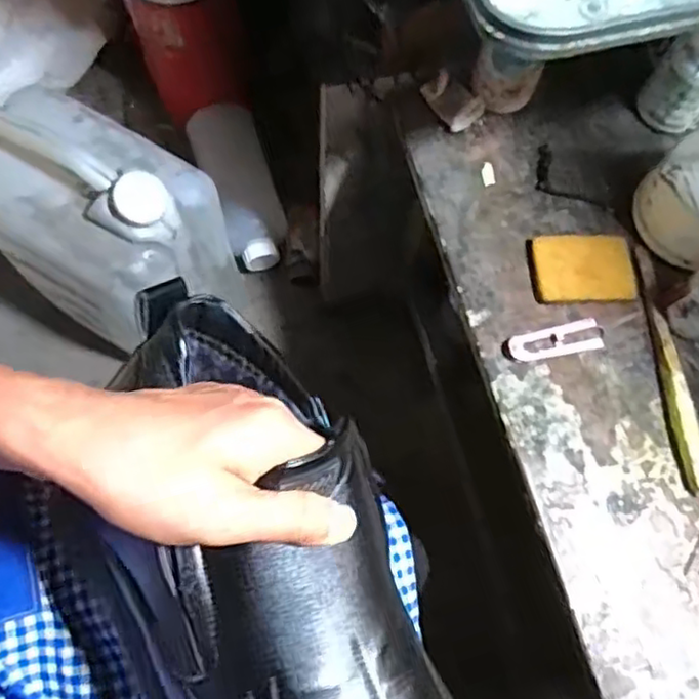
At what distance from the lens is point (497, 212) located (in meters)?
0.516

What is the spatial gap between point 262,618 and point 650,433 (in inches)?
12.72

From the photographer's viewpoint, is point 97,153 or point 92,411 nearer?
point 92,411

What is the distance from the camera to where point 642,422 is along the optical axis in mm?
472

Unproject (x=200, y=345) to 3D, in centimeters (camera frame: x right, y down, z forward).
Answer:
(-7.4, -0.2, 33.8)

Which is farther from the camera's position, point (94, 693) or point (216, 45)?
point (216, 45)

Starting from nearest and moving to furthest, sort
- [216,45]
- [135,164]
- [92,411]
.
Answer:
[92,411] → [135,164] → [216,45]

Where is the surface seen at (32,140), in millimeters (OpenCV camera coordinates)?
(-280, -184, 602)

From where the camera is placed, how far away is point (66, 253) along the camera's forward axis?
60.9cm

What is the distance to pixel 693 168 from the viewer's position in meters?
0.516

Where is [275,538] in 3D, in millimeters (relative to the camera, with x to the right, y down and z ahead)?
(-27, 69, 247)

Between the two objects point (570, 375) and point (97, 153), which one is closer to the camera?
point (570, 375)

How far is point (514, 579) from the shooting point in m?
0.702

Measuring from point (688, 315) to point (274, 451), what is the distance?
0.347 meters

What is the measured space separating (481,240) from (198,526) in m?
0.345

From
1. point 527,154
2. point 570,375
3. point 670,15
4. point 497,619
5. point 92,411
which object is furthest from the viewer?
point 497,619

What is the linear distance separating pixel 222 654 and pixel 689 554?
33.0 cm

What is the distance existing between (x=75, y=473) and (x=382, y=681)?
146 mm

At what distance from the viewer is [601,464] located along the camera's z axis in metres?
0.462

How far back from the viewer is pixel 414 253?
2.748 feet

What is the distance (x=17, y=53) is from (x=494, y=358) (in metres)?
0.707

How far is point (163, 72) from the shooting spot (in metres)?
0.856

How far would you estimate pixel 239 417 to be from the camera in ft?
0.814
